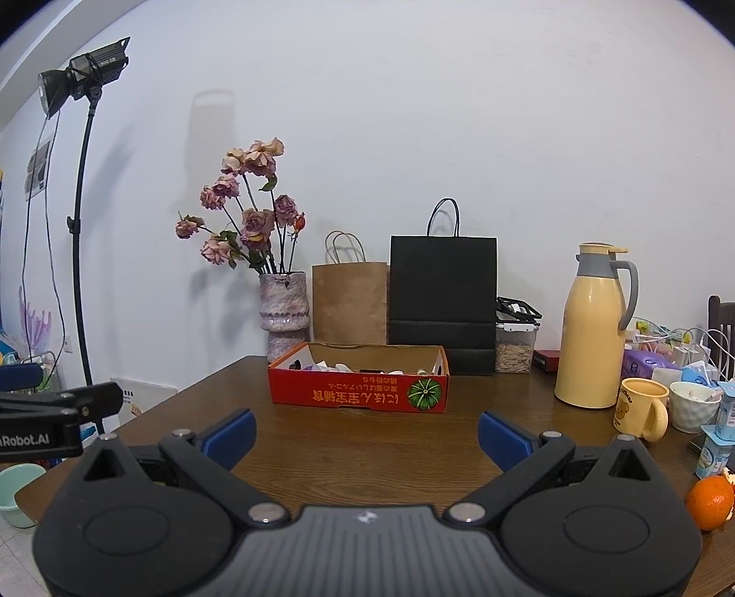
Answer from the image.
1. The red cardboard box @ <359, 391> is how far from the brown wooden table @ <367, 436>? Report lengths in inches.
4.2 inches
2. distance from camera to the brown wooden table @ <367, 436>? Report lengths in inches.
20.3 inches
3. Find the distance between the yellow mug @ <641, 408> and the camera. Report lengths in inches.
16.2 inches
4. Which of the surface at <161, 319> or the red cardboard box @ <359, 391> is the shorter distance from the camera?
The red cardboard box @ <359, 391>
5. The surface at <443, 168> — depth? Report lengths in inches.
32.9 inches
6. What's the depth to the surface at <522, 248>? Report lengths in inches.
33.2 inches
7. The surface at <288, 261> nearer to the lens than the surface at <500, 303>? Reply YES or NO.
NO
8. quick check: the surface at <348, 458> or the surface at <507, 218> closer to cam?
The surface at <348, 458>
